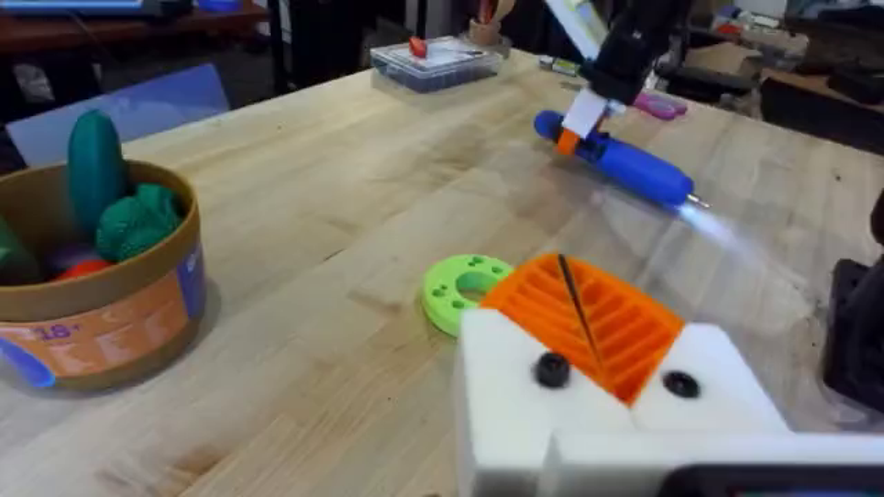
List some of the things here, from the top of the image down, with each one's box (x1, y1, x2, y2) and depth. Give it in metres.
1. brown round container: [468, 19, 501, 47], 0.934 m
2. clear plastic box: [370, 36, 503, 92], 0.810 m
3. pink scissors: [634, 92, 688, 120], 0.819 m
4. green textured toy: [68, 110, 127, 233], 0.319 m
5. brown round container: [0, 160, 204, 389], 0.290 m
6. green textured toy: [95, 184, 181, 262], 0.310 m
7. green textured toy: [421, 254, 512, 337], 0.399 m

